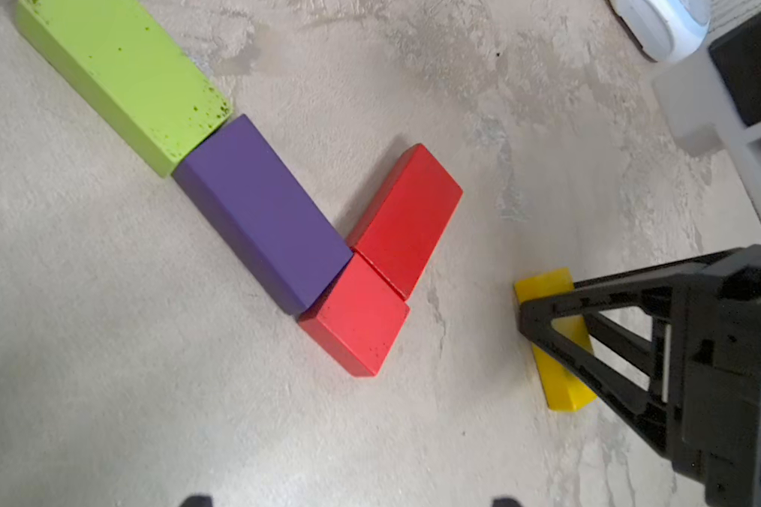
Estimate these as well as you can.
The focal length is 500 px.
<question>What is the longest measurement of the purple block at x=233, y=178, in centimetres? No need to be exact.</question>
<answer>roughly 6 cm</answer>
<question>Does the purple block at x=233, y=178 measure wider than 2 cm across?</question>
<answer>yep</answer>
<question>Which one's further back, the lime green block at x=83, y=21 or the yellow block at x=569, y=396?</question>
<answer>the yellow block</answer>
<question>Compared to 2 cm, is the small red block at x=398, y=230 wider?</question>
<answer>yep</answer>
